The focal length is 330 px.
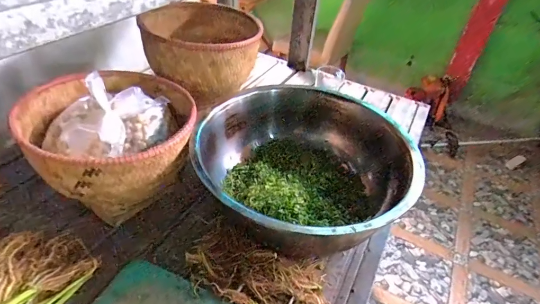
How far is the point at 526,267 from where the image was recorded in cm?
179.7

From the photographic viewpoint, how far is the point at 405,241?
1699 mm

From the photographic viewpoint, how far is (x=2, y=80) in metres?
0.69

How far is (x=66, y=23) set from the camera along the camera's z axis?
19.1 centimetres

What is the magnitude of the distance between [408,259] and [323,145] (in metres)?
1.23

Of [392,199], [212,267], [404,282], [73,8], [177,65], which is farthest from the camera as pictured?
[404,282]

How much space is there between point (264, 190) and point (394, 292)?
1.22 m

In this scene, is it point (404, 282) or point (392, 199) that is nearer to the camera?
point (392, 199)

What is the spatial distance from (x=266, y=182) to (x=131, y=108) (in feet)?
0.88

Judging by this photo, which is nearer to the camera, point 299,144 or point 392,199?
point 392,199

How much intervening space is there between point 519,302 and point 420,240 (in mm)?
512

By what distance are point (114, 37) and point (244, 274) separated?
713 millimetres

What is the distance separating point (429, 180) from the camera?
226.0cm

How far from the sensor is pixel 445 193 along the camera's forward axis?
211.3 cm

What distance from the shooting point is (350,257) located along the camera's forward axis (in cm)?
55.1

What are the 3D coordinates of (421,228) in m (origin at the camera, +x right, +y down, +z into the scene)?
(0.848, 0.428, 1.820)

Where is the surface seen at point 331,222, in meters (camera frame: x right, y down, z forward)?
(0.105, 0.121, 0.559)

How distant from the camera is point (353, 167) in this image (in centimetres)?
65.1

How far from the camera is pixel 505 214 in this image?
209.5 cm

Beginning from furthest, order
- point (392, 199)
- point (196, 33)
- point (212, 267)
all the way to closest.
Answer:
point (196, 33) → point (392, 199) → point (212, 267)

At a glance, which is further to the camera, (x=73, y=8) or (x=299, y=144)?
(x=299, y=144)

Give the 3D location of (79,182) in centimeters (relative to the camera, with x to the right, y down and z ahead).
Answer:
(-26.6, 4.2, 45.3)

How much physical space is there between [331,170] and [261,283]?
0.28 metres
